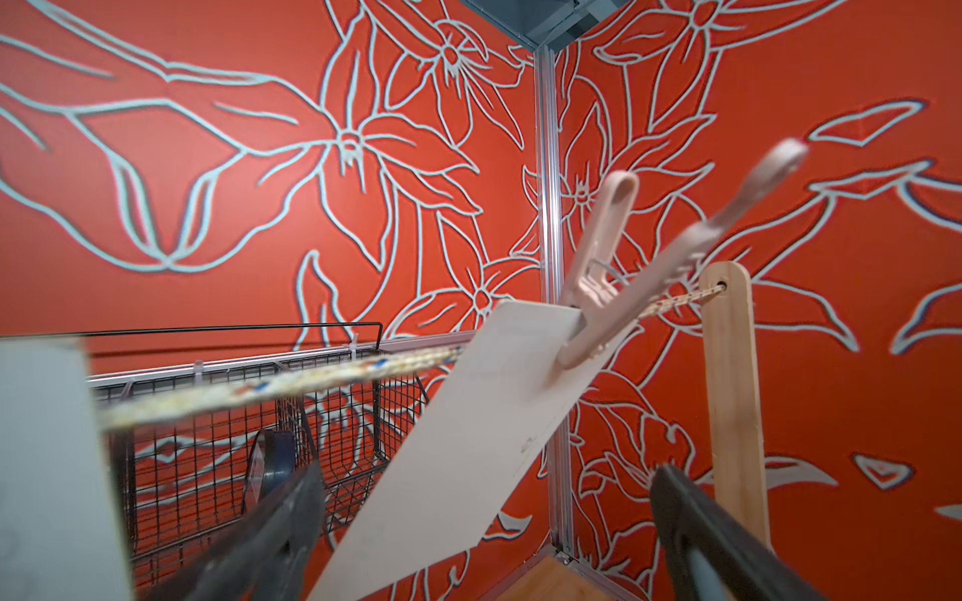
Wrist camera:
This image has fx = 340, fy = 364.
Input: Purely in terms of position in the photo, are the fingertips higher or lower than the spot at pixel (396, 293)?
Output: lower
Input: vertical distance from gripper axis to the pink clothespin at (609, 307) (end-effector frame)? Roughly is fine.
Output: 4 cm up
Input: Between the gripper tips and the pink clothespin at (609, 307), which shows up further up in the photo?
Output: the pink clothespin at (609, 307)
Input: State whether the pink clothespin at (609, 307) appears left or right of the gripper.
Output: right
